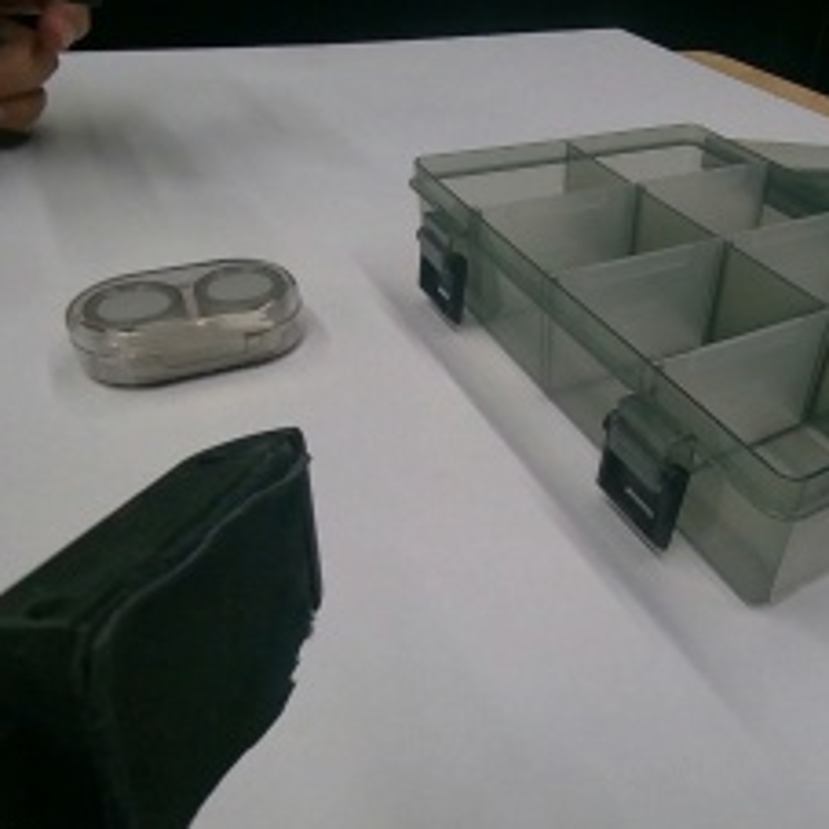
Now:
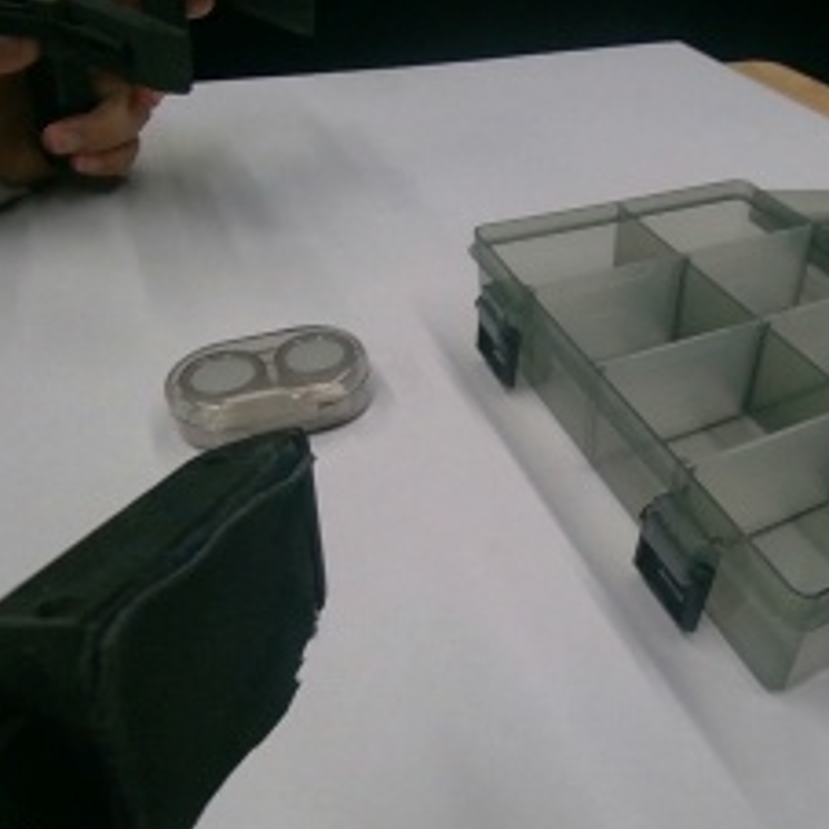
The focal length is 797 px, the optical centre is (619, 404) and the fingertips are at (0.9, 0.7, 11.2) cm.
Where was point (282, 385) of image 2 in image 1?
[201, 315]
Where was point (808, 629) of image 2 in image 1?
[795, 519]
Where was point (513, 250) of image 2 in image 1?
[457, 182]
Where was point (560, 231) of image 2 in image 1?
[507, 169]
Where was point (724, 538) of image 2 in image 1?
[699, 434]
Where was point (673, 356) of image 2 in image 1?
[634, 270]
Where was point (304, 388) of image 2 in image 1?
[227, 317]
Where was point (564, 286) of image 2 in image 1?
[513, 209]
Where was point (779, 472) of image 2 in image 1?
[751, 382]
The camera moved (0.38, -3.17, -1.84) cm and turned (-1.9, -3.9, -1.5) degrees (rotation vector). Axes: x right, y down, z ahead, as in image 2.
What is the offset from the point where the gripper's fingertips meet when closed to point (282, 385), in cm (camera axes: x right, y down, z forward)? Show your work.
Same point in image 1: (201, 315)
Lens distortion: small
Corrected for the turn = (201, 315) rotated by (1.9, 3.9, 1.5) degrees = (269, 282)
Disparity in y = 282 - 385 = -103 px
Pixels from centre = 282 - 404 = -122 px
Depth = (focal length · move down - pixels from centre · move ahead) / disparity = (797 · (-3.17) - (-122) · (-1.84)) / (-103) = (-2526.49 - 224.48) / (-103) = -2750.97 / (-103) = 26.7 cm
Right of the camera = (x - centre x) · depth / focal length = (282 - 619) · 26.7 / 797 = -11.3 cm
Down from the camera = (y - centre y) · depth / focal length = (385 - 404) · 26.7 / 797 = -0.6 cm
From the fingertips = (right, down, depth) - fingertips = (-11.3, -0.6, 26.7) - (0.9, 0.7, 11.2) = (-12.2, -1.3, 15.5) cm
Between the fingers? no
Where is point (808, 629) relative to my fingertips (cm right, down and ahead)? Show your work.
Same point in image 1: (795, 519)
Lens distortion: small
Corrected for the turn = (795, 519) rotated by (1.9, 3.9, 1.5) degrees = (849, 499)
Disparity in y = 499 - 629 = -130 px
Pixels from centre = 499 - 404 = 95 px
Depth = (focal length · move down - pixels from centre · move ahead) / disparity = (797 · (-3.17) - 95 · (-1.84)) / (-130) = (-2526.49 - (-174.8)) / (-130) = -2351.69 / (-130) = 18.1 cm
Right of the camera = (x - centre x) · depth / focal length = (808 - 619) · 18.1 / 797 = 4.3 cm
Down from the camera = (y - centre y) · depth / focal length = (629 - 404) · 18.1 / 797 = 5.1 cm
From the fingertips = (right, down, depth) - fingertips = (4.3, 5.1, 18.1) - (0.9, 0.7, 11.2) = (3.4, 4.4, 6.9) cm
Between the fingers? no
